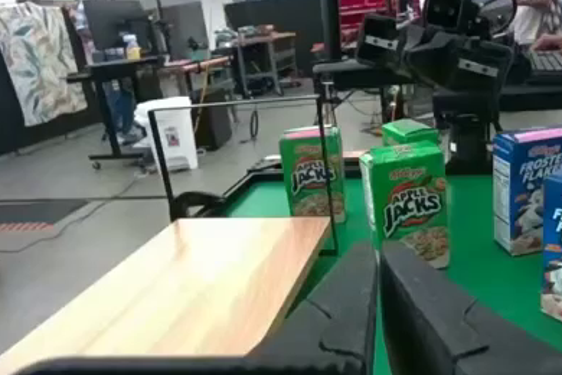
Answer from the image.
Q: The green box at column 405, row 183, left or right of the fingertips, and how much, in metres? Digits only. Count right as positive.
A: 0.055
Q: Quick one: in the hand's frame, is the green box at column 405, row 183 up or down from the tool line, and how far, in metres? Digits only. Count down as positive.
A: 0.098
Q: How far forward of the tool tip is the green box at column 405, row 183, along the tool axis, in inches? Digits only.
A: 12.3
